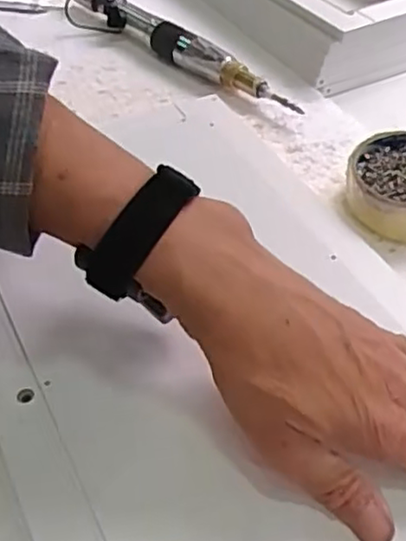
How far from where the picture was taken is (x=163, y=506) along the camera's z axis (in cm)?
32.7

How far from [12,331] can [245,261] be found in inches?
6.36

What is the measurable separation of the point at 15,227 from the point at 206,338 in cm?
10.2

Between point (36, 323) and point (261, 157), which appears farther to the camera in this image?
point (261, 157)

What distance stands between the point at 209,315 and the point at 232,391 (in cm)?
3.7

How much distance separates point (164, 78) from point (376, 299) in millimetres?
310

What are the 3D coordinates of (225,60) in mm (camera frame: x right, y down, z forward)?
(20, -190, 579)

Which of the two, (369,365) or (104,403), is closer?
(369,365)

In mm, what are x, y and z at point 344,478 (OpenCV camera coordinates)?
(65, 94, 311)

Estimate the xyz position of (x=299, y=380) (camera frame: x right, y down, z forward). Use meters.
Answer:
(0.043, 0.048, 0.299)

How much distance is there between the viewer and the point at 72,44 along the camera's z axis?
2.153 ft

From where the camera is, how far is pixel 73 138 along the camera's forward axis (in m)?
0.306

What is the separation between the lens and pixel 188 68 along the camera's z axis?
0.611m

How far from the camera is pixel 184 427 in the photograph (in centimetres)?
35.2

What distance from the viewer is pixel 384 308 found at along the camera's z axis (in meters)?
0.418

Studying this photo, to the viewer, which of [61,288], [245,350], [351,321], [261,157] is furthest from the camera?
[261,157]

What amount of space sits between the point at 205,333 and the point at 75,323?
0.403 feet

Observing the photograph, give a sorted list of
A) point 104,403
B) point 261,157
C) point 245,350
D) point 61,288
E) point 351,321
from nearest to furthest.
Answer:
point 245,350 → point 351,321 → point 104,403 → point 61,288 → point 261,157

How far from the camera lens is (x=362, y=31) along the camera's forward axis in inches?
23.10

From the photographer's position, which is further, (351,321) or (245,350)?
(351,321)

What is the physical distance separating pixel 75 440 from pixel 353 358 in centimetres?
14.6

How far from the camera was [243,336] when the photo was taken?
0.964 feet

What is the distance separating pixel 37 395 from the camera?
1.203ft
